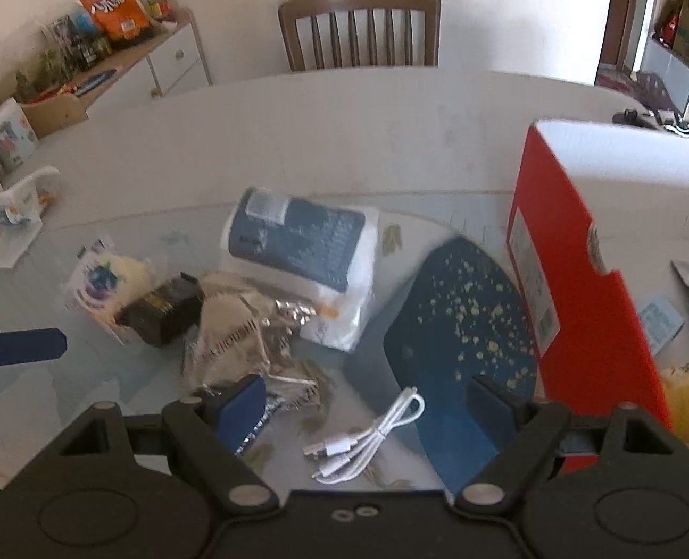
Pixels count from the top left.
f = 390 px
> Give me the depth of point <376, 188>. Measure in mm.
About 352 millimetres.
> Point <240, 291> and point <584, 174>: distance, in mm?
About 246 millimetres.
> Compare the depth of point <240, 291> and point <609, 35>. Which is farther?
Point <609, 35>.
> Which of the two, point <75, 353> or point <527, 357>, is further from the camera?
Point <75, 353>.
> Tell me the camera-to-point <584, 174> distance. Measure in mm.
About 235 millimetres.
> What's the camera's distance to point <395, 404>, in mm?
About 216 millimetres.
